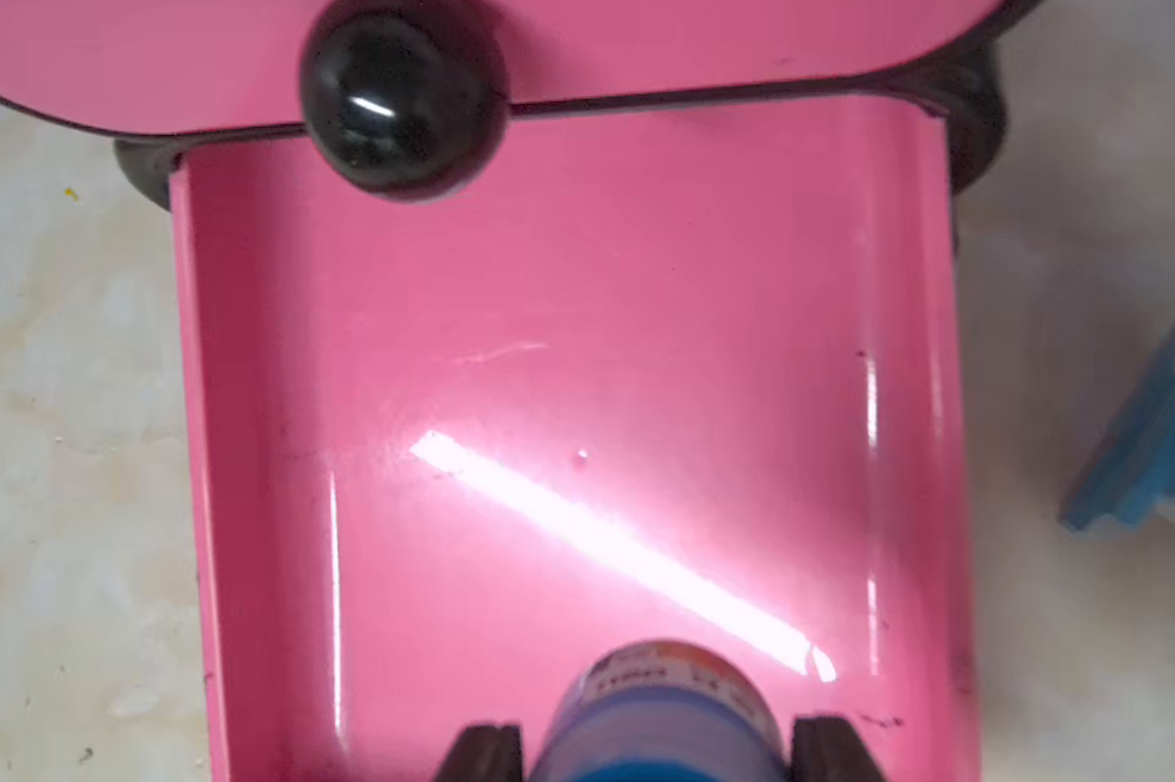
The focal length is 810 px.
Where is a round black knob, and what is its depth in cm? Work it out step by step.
Location: (402, 62)
Endpoints: (302, 101), (502, 76)
Size in pixels = sqrt((502 - 302)**2 + (101 - 76)**2) = 202 px
True size ~ 2.9 cm
Distance from the camera = focal length * true size / size in pixels = 810 * 2.9 / 202 = 11.6 cm
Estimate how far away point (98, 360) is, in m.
0.308
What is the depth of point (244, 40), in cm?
13.4
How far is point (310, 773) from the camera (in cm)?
20.7
